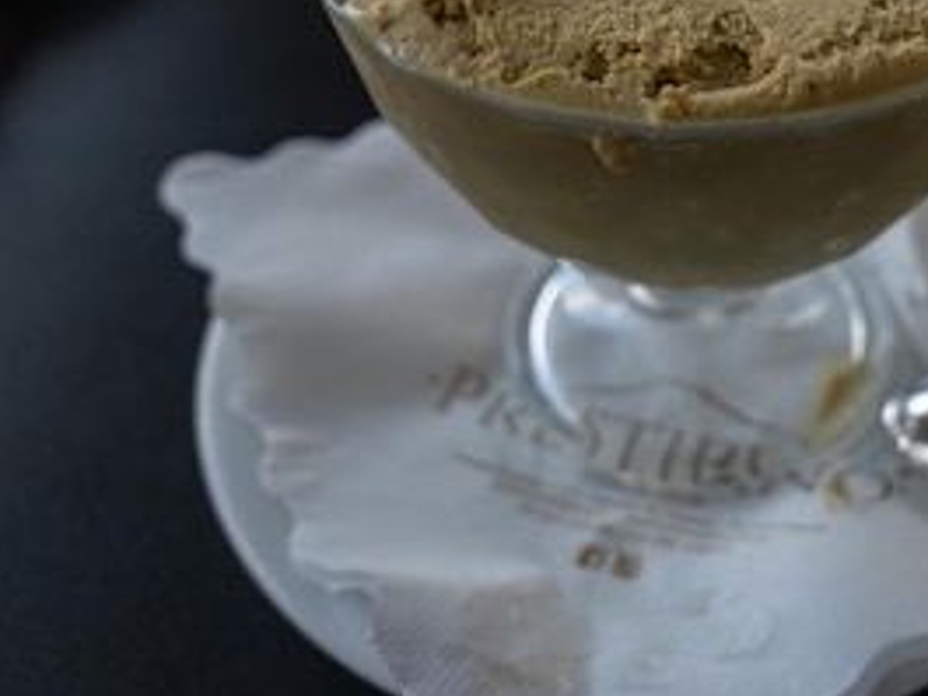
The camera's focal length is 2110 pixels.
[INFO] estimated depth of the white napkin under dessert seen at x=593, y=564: 30.3 cm.
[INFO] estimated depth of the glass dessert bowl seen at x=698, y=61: 27.7 cm.
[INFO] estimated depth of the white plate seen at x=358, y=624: 29.3 cm.
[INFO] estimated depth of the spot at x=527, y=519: 31.0 cm.
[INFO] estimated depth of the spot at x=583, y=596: 29.7 cm.
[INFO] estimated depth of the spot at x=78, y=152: 40.0 cm.
